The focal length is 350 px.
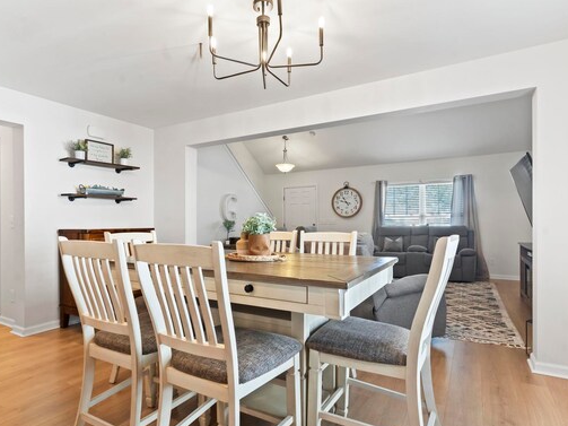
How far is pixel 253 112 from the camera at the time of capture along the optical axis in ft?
12.8

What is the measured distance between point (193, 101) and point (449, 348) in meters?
3.32

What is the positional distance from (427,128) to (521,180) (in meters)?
2.54

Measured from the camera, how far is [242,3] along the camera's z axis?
2.07 metres

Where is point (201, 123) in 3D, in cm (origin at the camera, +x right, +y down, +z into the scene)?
(-102, -108, 423)

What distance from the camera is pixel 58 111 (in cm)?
354

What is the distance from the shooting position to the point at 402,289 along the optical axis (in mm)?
2874

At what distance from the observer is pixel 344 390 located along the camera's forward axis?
186 centimetres

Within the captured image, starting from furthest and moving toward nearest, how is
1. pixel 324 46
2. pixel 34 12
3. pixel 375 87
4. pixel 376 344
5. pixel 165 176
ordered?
pixel 165 176, pixel 375 87, pixel 324 46, pixel 34 12, pixel 376 344

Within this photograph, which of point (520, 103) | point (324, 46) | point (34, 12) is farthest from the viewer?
point (520, 103)

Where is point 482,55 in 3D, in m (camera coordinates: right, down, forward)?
(1.50, -1.19, 2.85)

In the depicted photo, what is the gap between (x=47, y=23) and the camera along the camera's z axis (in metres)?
2.15

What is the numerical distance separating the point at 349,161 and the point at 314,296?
6.52 metres

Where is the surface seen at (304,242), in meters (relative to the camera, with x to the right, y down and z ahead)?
(0.16, 0.24, 2.89)

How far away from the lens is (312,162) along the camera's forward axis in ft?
26.1

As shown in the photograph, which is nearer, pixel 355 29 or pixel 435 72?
pixel 355 29

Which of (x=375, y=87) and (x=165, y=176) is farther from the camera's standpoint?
(x=165, y=176)

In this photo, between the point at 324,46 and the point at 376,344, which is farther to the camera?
the point at 324,46

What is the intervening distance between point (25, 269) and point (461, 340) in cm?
415

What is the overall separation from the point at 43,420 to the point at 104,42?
7.96 feet

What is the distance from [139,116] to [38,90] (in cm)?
106

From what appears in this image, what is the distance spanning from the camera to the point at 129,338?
4.88ft

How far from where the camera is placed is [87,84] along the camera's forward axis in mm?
3086
